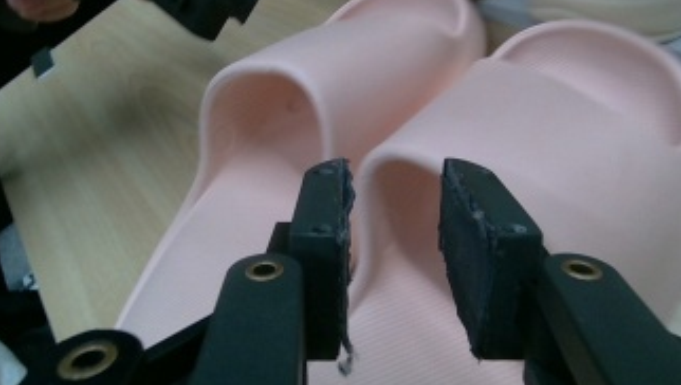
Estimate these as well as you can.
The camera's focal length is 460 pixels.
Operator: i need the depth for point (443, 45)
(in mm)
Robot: 221 mm
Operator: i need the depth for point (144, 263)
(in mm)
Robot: 263 mm
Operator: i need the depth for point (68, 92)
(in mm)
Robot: 403 mm
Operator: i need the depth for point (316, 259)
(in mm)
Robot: 76 mm
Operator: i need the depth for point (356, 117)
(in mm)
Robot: 190 mm
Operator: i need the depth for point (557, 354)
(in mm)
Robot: 68 mm
